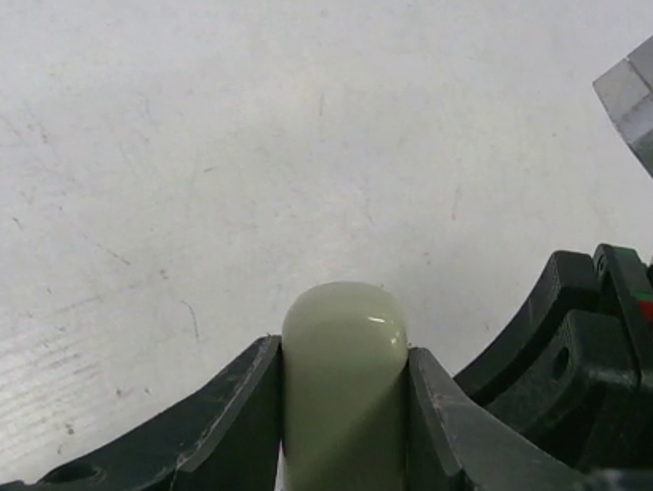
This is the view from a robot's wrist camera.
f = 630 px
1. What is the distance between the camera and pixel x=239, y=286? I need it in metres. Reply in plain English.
Pixel x=239, y=286 has a depth from the camera of 0.306 metres.
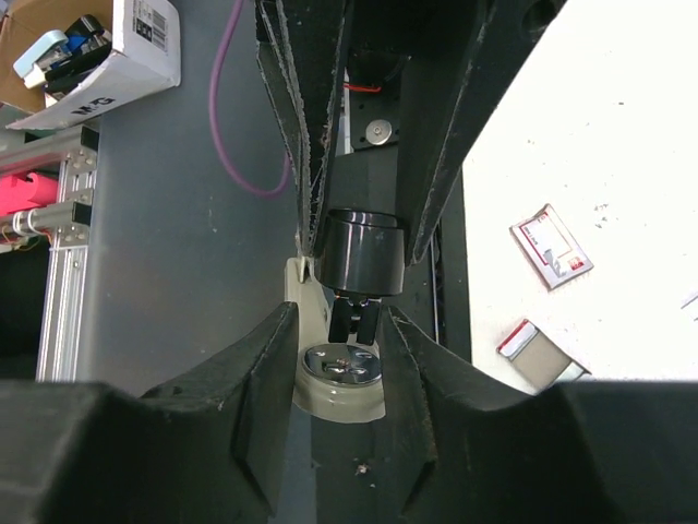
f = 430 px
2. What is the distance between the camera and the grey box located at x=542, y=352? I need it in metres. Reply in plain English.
The grey box located at x=542, y=352 has a depth from the camera of 0.370 metres.
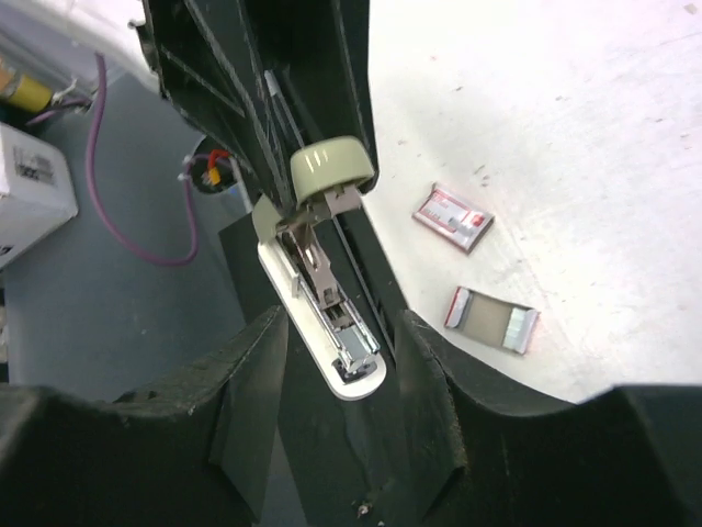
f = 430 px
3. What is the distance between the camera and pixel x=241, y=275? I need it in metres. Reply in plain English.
Pixel x=241, y=275 has a depth from the camera of 0.485 metres.
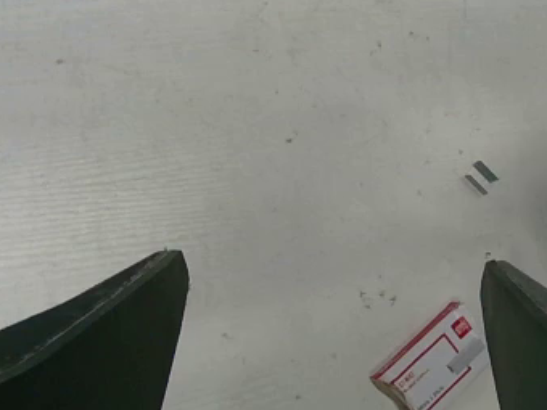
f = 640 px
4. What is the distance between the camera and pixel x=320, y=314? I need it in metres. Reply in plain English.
Pixel x=320, y=314 has a depth from the camera of 0.347 metres.
